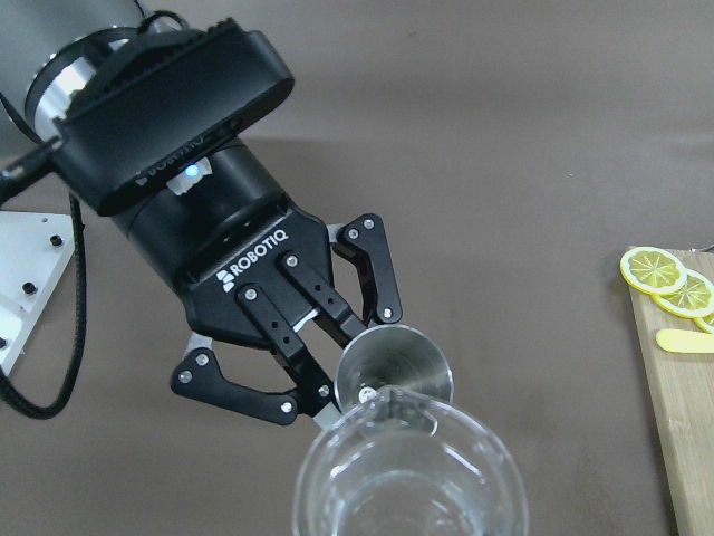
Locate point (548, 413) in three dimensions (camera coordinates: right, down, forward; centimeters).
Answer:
(16.2, 12.6, 44.0)

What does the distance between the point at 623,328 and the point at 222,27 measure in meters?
0.447

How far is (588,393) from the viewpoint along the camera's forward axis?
1.475 ft

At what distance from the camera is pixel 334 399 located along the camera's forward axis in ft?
0.811

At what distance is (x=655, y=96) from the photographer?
27.21 inches

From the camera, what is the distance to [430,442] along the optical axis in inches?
7.57

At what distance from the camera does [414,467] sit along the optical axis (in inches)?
7.27

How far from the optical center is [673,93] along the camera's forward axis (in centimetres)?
69.5

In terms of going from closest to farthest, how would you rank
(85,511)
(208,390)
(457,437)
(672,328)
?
1. (457,437)
2. (208,390)
3. (85,511)
4. (672,328)

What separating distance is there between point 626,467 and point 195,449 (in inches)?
13.76

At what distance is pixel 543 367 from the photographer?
1.523 feet

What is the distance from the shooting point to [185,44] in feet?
0.618

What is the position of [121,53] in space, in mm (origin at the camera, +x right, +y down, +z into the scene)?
(-89, -80, 192)

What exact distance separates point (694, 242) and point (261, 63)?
1.739 feet

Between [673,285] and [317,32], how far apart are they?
1.986 feet

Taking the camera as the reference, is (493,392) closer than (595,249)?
Yes

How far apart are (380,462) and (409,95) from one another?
23.88 inches

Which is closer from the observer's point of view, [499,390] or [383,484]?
[383,484]

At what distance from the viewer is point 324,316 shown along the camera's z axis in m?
0.251

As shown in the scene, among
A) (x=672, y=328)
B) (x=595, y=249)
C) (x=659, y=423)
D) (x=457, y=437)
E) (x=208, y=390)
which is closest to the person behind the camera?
(x=457, y=437)

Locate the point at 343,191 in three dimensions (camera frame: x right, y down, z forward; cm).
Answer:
(-1.8, -8.7, 59.6)

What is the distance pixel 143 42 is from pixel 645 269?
47.9 centimetres

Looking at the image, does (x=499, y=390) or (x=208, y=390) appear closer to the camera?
(x=208, y=390)
